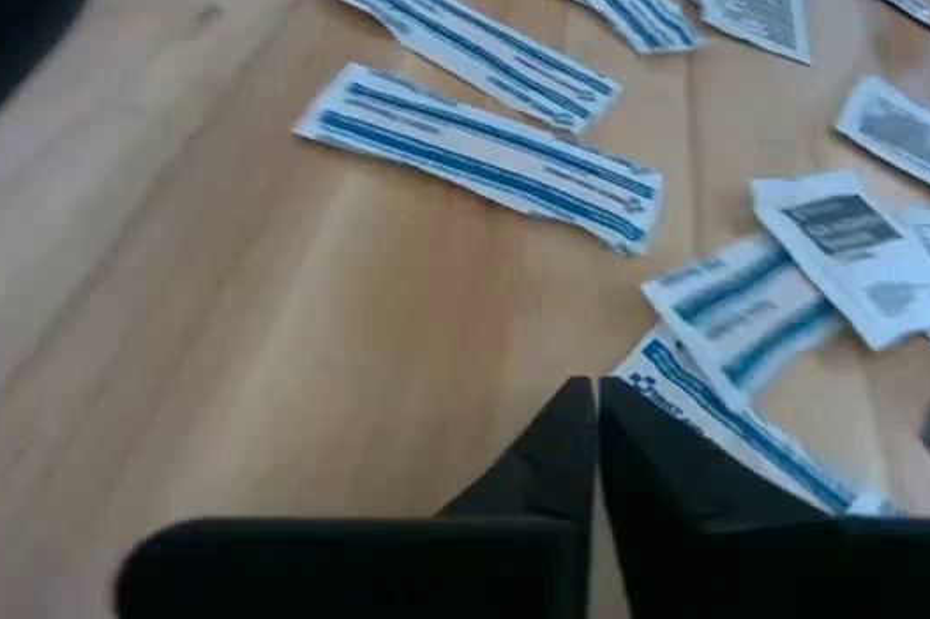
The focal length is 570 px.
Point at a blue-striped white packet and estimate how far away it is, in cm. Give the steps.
Position in the image: (375, 115)
Opposite edges: (320, 95), (656, 219)
Apparent size = √((656 - 320)² + (219 - 95)²) = 358 px
True size ≈ 9.0 cm
Distance from the camera = focal length × true size / apparent size = 570 × 9.0 / 358 = 14.3 cm
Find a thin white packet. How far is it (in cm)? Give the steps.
Position in the image: (743, 309)
Opposite edges: (708, 258), (785, 363)
Apparent size = √((785 - 708)² + (363 - 258)²) = 130 px
True size ≈ 3.1 cm
Distance from the camera = focal length × true size / apparent size = 570 × 3.1 / 130 = 13.6 cm
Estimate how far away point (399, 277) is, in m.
0.118
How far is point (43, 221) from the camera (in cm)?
10.4
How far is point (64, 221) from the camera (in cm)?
10.5
